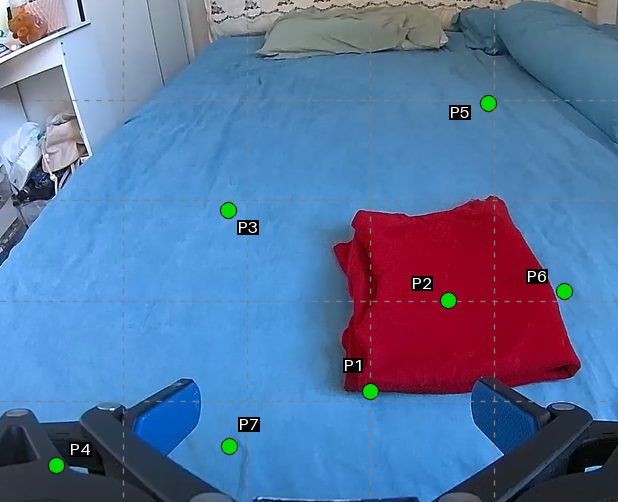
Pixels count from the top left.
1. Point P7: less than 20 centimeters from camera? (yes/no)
No.
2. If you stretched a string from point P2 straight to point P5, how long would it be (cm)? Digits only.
70.4
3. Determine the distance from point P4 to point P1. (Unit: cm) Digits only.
30.2
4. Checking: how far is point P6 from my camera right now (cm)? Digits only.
41.2
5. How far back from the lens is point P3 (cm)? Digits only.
59.7
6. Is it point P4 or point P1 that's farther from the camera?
point P1
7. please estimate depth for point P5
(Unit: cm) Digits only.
88.9
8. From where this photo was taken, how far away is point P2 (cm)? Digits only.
38.4
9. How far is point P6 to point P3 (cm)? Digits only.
45.5
